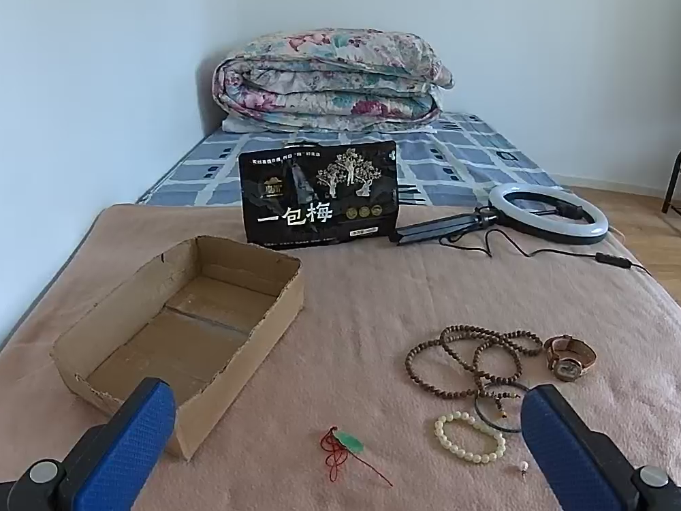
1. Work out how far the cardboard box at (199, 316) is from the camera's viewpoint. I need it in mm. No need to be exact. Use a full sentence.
Seen from the camera, the cardboard box at (199, 316) lies at a depth of 475 millimetres.
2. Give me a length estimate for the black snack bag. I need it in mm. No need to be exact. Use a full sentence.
Measured along its longest side, the black snack bag is about 233 millimetres.
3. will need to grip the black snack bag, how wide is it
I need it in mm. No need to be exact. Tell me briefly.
The black snack bag has a width of 150 millimetres.
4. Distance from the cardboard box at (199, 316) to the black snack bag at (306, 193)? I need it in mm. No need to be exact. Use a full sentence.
As the crow flies, the black snack bag at (306, 193) to the cardboard box at (199, 316) is 239 millimetres.
